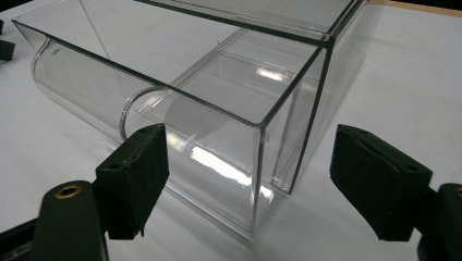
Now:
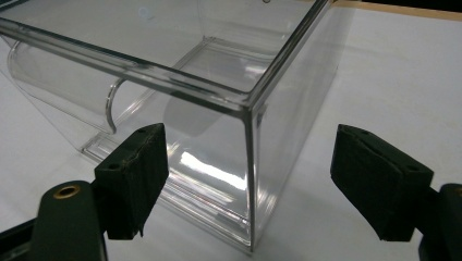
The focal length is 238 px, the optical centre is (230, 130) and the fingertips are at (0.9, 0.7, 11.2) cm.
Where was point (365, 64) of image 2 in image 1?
[391, 55]
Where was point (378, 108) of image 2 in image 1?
[402, 93]
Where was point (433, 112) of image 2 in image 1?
[452, 98]
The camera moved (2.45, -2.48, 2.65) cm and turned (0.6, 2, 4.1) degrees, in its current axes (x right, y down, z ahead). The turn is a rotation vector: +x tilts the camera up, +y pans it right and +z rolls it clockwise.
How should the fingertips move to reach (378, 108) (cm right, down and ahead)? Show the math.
In image 1: (402, 93)
Lens distortion: small
Corrected for the turn = (402, 93) rotated by (-0.6, -2, -4.1) degrees = (386, 85)
Parallax in y = 85 - 108 = -23 px
Pixels from centre = 85 - 130 = -45 px
Depth = (focal length · move down - pixels from centre · move ahead) / parallax = (238 · (-2.48) - (-45) · 2.65) / (-23) = (-590.24 - (-119.25)) / (-23) = -470.99 / (-23) = 20.5 cm
Right of the camera ≈ 12.9 cm
Down from the camera ≈ -1.9 cm
From the fingertips = (right, down, depth) - fingertips = (12.9, -1.9, 20.5) - (0.9, 0.7, 11.2) = (12.0, -2.6, 9.3) cm
Would closing now pinch that exact spot? no
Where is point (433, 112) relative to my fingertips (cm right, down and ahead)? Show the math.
In image 1: (452, 98)
Lens distortion: small
Corrected for the turn = (452, 98) rotated by (-0.6, -2, -4.1) degrees = (434, 86)
Parallax in y = 86 - 112 = -26 px
Pixels from centre = 86 - 130 = -44 px
Depth = (focal length · move down - pixels from centre · move ahead) / parallax = (238 · (-2.48) - (-44) · 2.65) / (-26) = (-590.24 - (-116.6)) / (-26) = -473.64 / (-26) = 18.2 cm
Right of the camera ≈ 15.7 cm
Down from the camera ≈ -1.4 cm
From the fingertips = (right, down, depth) - fingertips = (15.7, -1.4, 18.2) - (0.9, 0.7, 11.2) = (14.8, -2.1, 7.0) cm
Would closing now pinch that exact spot? no
